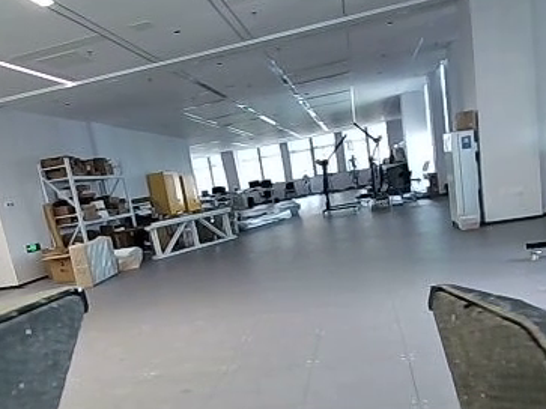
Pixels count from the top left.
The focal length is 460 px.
Farther one, the surface at column 65, row 296 or the surface at column 543, row 400?
The surface at column 65, row 296.
Looking at this photo, what's the depth of the surface at column 78, row 305 in inches?
About 3.6 inches.
What's the distance to the surface at column 498, row 357 from the camera position in inches?
About 2.8 inches.
please estimate depth for the surface at column 441, row 301
I need it in inches.
About 3.9 inches.
Give me the depth of the surface at column 470, row 408. I need it in inches.
About 3.2 inches.
